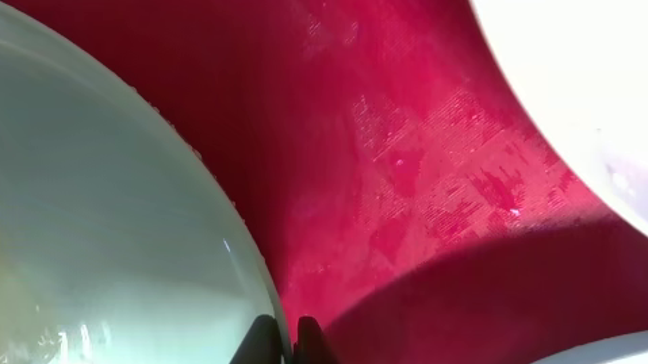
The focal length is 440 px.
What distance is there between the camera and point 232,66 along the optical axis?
9.5 cm

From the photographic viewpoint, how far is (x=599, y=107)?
0.283 ft

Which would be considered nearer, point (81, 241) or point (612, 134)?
point (612, 134)

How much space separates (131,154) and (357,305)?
0.216 feet

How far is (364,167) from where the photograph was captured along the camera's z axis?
9.9 cm

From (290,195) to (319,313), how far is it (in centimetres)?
3.1

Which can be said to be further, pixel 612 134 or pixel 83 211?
pixel 83 211

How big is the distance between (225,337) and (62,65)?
0.256 feet

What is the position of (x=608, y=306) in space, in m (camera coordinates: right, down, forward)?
(0.063, 0.028, 0.103)

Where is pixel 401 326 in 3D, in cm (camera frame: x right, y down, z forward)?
(1.8, 3.5, 10.9)

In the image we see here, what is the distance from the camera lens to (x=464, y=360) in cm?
11.1

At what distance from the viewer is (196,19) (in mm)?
93

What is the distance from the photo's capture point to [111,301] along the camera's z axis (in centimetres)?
11.4

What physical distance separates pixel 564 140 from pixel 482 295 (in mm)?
43

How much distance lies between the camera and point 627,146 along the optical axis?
0.286ft

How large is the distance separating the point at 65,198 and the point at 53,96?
0.085 ft

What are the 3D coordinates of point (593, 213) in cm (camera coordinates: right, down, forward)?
(5.7, 0.7, 9.8)

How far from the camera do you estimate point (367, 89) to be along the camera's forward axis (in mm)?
94

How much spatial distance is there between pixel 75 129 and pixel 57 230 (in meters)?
0.03

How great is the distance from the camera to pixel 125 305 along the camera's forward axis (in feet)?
0.37
